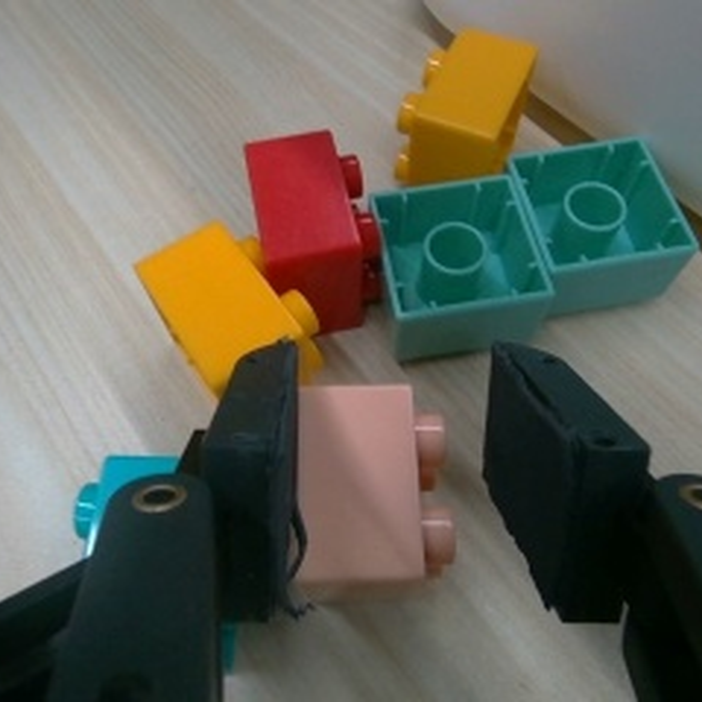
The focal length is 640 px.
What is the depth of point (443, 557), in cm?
8.8
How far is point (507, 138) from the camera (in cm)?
14.9
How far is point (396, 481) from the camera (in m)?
0.088
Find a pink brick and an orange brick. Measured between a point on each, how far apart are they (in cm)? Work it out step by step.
Pink brick: at (358, 489), depth ~ 8.8 cm
Orange brick: at (217, 299), depth ~ 11.5 cm
Offset across the image ~ 3.8 cm
Depth offset = 11.5 - 8.8 = 2.7 cm
Distance = sqrt(offset across the image**2 + depth offset**2) = sqrt(3.8**2 + 2.7**2) = 4.7 cm
